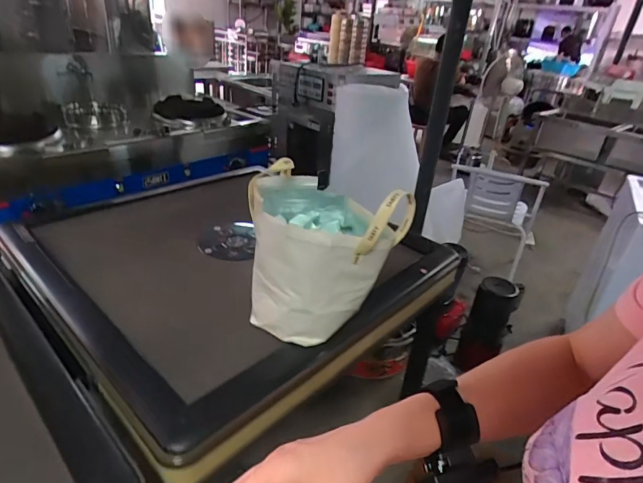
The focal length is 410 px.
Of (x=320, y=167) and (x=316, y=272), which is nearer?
(x=316, y=272)

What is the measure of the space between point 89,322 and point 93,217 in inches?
19.72

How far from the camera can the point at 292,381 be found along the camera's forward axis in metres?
0.795

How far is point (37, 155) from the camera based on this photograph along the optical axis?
5.177ft

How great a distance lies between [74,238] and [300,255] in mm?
721

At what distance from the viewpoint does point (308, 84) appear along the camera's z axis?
2312mm

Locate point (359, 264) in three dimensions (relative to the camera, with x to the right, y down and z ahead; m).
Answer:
(0.075, 0.046, 0.814)

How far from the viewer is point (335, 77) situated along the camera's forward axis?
7.155ft

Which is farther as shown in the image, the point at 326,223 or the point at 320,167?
the point at 320,167

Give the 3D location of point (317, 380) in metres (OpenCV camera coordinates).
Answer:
(-0.008, 0.284, 0.839)

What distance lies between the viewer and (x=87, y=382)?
0.749 metres

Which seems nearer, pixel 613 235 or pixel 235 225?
pixel 235 225

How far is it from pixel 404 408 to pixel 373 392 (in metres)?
1.451

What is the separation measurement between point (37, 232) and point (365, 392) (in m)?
1.293

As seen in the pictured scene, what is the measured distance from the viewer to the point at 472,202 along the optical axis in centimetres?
250.9

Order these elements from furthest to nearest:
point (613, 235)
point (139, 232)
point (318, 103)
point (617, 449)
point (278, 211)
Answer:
point (318, 103) → point (613, 235) → point (139, 232) → point (278, 211) → point (617, 449)

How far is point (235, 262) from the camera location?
111.7cm

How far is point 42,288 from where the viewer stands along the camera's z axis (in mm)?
955

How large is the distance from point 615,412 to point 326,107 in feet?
7.311

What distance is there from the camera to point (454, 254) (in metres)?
1.264

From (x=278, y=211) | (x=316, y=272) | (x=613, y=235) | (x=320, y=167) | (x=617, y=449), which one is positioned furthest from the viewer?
(x=320, y=167)

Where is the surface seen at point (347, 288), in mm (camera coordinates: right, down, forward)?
(52, 96, 830)

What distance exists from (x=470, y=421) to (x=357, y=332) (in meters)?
0.565
